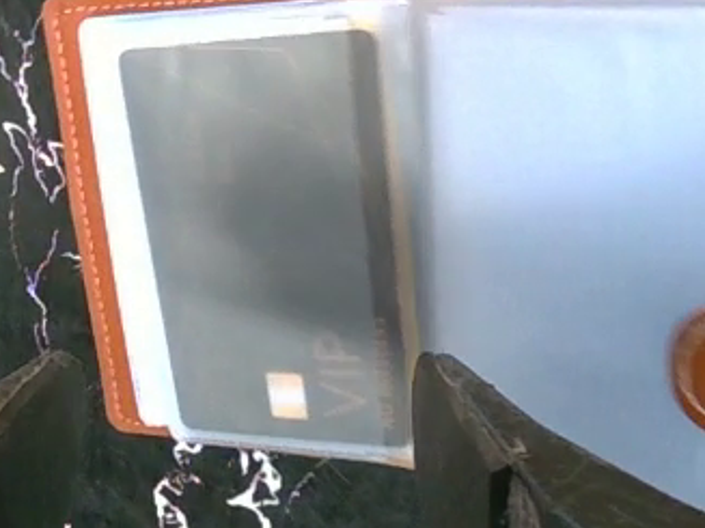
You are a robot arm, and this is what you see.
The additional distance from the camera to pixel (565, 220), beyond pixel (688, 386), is 2.2cm.
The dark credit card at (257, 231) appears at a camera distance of 18.9cm.
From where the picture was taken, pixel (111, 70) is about 18.7cm away.
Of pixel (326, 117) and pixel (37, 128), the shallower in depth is pixel (326, 117).
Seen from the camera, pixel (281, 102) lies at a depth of 18.1cm.
